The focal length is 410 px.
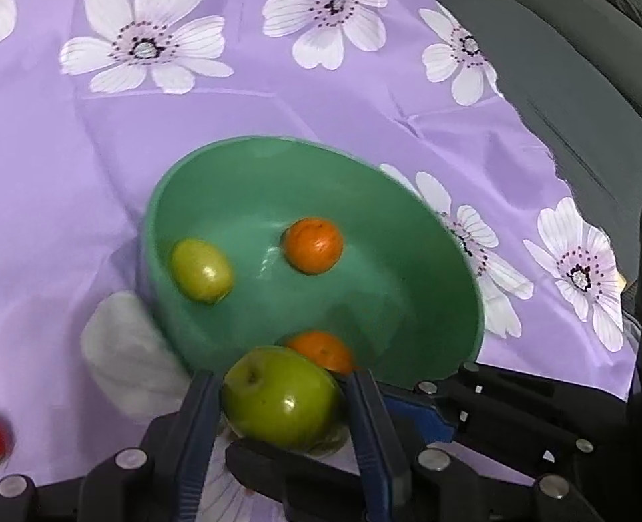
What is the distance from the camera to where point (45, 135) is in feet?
0.957

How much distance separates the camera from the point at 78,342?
18.5cm

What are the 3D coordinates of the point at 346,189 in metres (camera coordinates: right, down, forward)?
(0.020, -0.055, 0.312)

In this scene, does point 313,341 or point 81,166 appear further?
point 81,166

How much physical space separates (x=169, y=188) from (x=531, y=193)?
580mm

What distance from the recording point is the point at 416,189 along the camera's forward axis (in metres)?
0.506

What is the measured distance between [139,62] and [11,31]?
0.178 m

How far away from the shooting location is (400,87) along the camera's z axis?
667 mm

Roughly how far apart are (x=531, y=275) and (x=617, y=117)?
1.441 ft

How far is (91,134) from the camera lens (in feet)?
1.018

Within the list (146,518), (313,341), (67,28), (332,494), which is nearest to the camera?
(146,518)

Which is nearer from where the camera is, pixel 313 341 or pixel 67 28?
pixel 313 341

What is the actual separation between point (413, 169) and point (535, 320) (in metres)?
0.255

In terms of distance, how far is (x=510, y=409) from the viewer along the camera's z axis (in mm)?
126

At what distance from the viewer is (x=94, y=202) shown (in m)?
0.256

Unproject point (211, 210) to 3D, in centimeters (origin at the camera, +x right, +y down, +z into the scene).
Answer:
(-7.4, -3.5, 27.3)

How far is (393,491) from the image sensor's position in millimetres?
70

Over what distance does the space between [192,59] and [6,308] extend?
44.4cm

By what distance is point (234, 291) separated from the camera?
0.271m

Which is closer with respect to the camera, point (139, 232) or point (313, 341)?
point (313, 341)

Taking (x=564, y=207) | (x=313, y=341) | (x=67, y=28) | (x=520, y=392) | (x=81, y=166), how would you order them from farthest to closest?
(x=564, y=207), (x=67, y=28), (x=81, y=166), (x=313, y=341), (x=520, y=392)

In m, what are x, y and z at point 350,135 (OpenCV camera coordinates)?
(0.041, -0.167, 0.526)

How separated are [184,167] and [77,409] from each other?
149mm
